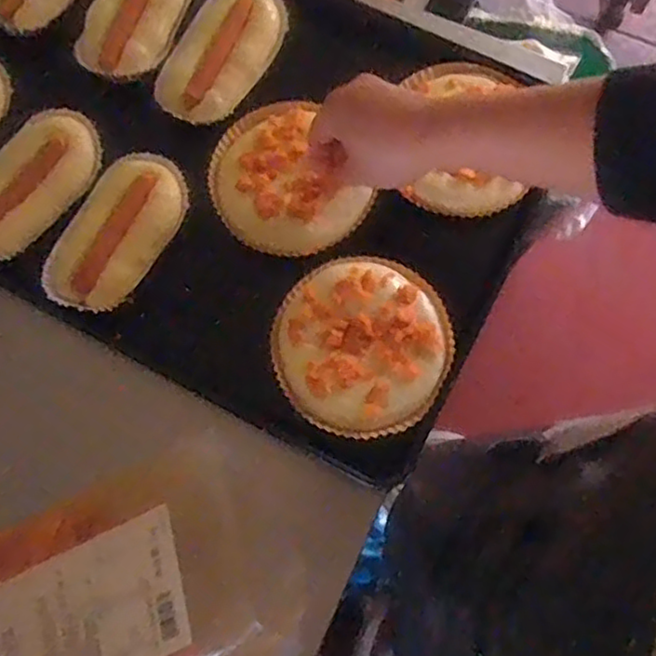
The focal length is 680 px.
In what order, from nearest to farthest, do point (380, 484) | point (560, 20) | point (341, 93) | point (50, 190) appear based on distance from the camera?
point (341, 93) < point (380, 484) < point (50, 190) < point (560, 20)

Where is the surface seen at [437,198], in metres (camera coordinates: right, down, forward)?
(0.099, -0.116, 0.609)

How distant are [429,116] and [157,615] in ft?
1.26

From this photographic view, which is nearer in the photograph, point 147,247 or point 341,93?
point 341,93

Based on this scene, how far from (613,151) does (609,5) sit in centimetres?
151.2

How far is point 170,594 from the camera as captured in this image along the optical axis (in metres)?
0.47

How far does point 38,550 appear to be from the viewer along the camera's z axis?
531mm

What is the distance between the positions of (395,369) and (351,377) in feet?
0.12

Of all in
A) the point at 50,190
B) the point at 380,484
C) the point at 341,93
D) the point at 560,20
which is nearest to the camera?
the point at 341,93

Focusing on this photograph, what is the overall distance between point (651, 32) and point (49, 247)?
5.479ft

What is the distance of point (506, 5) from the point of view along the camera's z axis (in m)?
1.69

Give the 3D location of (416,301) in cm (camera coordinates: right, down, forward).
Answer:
(7.5, -2.3, 58.2)

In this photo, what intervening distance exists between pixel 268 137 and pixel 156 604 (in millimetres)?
398

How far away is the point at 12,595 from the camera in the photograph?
51.1 cm

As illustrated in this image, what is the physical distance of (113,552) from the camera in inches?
19.65

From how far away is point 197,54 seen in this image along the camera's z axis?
0.65 metres

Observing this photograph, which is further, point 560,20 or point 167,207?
point 560,20

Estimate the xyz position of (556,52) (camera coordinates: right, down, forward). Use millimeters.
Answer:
(394, -474, 1157)

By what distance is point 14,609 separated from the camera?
1.663ft

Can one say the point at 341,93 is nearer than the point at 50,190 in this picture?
Yes

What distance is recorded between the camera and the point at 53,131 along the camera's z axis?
0.62m

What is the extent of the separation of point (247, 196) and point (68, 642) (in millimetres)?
376

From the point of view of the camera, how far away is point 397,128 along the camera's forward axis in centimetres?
47.4
